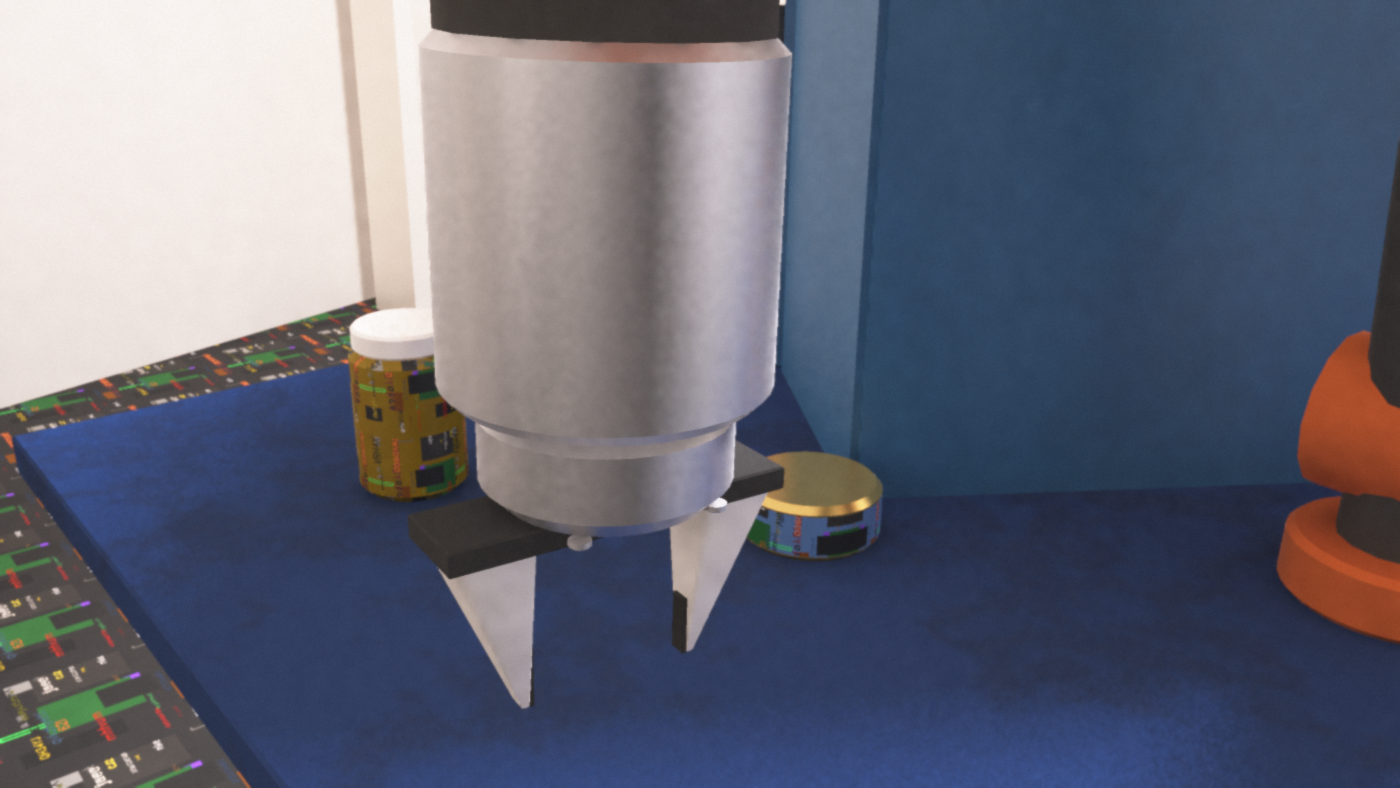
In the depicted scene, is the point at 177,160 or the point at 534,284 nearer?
the point at 534,284

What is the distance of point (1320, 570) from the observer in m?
0.619

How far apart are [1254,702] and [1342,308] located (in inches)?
12.18

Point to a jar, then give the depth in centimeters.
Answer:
(403, 409), 71.1 centimeters

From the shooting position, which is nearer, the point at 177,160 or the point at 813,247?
the point at 813,247

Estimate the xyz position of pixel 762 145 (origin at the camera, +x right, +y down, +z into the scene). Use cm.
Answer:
(1.2, -4.6, 21.8)

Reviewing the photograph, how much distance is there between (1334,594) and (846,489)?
0.260 m

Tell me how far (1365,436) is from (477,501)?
516 millimetres

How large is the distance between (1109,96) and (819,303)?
0.236 m

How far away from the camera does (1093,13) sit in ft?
2.160

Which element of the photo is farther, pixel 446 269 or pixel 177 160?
pixel 177 160

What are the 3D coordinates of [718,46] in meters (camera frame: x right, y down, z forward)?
(0.003, -0.061, 0.206)

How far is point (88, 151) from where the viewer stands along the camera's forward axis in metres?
3.099

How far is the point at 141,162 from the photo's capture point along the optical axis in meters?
3.229

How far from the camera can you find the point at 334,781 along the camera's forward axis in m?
0.493

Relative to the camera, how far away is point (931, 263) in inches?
27.58

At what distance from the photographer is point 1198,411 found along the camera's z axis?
0.757 m

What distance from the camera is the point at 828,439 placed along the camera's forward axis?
2.638ft
